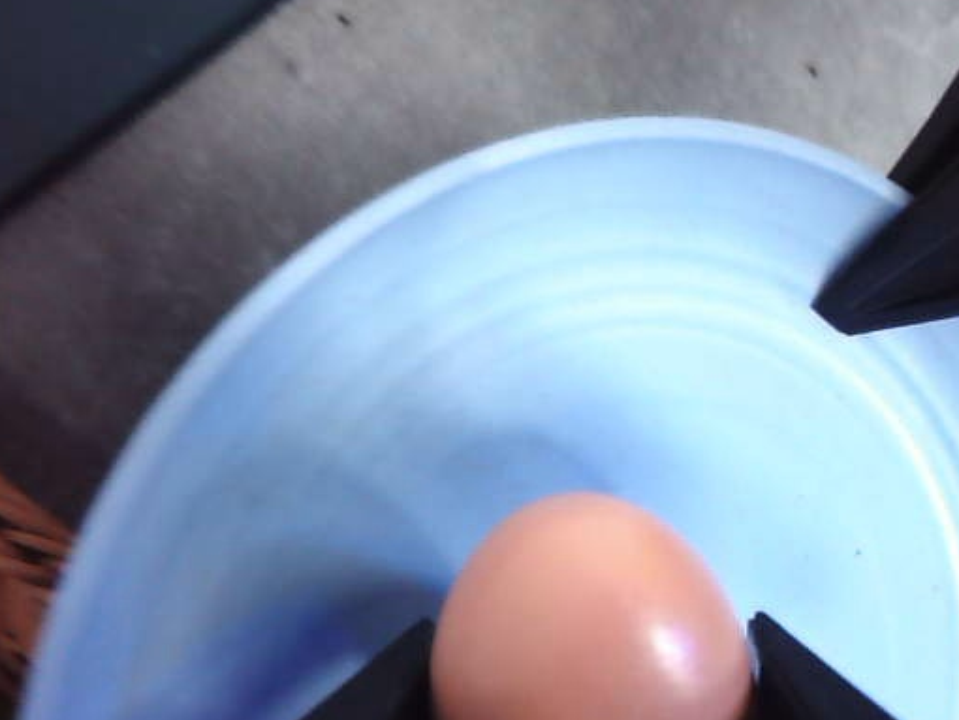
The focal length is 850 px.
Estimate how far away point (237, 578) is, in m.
0.122
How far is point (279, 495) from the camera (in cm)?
12.4
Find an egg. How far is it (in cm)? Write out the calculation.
Location: (593, 687)
Endpoints: (431, 688), (751, 688)
Size in pixels = 751 - 431 = 320 px
Physical size ≈ 4.0 cm
Depth = focal length × physical size / size in pixels = 850 × 4.0 / 320 = 10.6 cm
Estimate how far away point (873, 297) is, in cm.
14.2
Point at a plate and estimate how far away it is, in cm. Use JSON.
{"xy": [572, 311], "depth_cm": 14.4}
